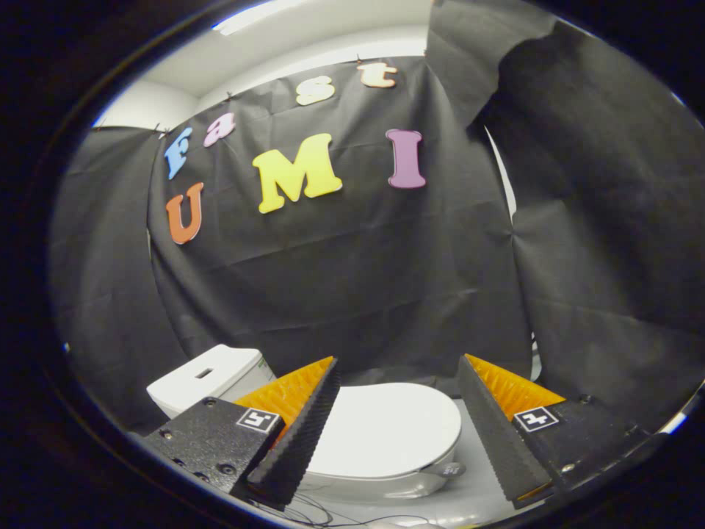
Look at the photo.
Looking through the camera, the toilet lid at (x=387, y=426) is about 381 millimeters away.
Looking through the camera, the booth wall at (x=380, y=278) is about 1006 millimeters away.
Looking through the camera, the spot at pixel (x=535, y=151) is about 467 millimeters away.
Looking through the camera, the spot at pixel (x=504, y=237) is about 793 millimeters away.
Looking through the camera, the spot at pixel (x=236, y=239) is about 1012 millimeters away.
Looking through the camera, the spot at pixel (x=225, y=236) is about 1015 millimeters away.
